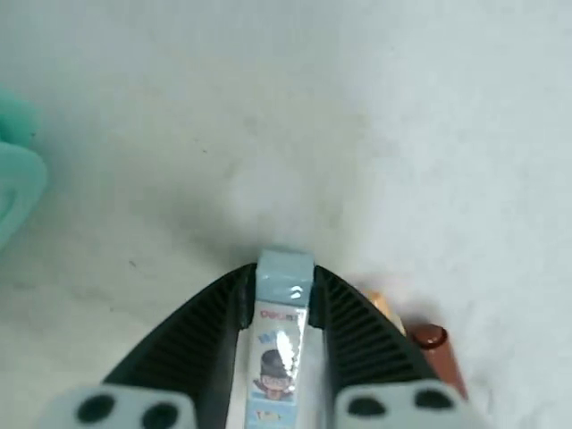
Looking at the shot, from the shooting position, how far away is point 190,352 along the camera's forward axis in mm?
92

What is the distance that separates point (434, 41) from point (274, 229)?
0.075 m

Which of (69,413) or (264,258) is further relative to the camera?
(264,258)

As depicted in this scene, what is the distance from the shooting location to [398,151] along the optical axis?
12.6 centimetres

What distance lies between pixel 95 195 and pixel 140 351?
62 mm

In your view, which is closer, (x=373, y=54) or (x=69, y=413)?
(x=69, y=413)

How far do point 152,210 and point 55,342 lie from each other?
67 millimetres

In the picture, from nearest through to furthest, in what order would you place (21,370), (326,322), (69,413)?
(69,413) < (326,322) < (21,370)

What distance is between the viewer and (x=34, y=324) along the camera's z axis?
14.8cm

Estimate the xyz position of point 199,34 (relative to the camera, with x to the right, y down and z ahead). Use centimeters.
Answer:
(-2.7, -5.1, 11.5)

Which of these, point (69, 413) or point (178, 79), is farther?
point (178, 79)

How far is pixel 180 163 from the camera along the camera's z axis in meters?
0.126

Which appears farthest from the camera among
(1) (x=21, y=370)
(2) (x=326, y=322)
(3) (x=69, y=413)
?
(1) (x=21, y=370)

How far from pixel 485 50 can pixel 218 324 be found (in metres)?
0.107

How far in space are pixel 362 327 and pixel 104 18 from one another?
0.109 metres

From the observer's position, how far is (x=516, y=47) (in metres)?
0.117

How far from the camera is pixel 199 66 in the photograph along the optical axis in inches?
4.63

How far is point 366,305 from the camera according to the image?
107mm

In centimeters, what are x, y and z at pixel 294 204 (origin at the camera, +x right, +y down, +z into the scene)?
(0.0, -0.3, 13.2)

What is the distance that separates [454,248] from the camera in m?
0.138

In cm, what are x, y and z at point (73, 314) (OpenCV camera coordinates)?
(-8.0, 3.6, 14.8)

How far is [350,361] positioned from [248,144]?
7.0cm

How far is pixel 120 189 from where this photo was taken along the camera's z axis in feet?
0.427
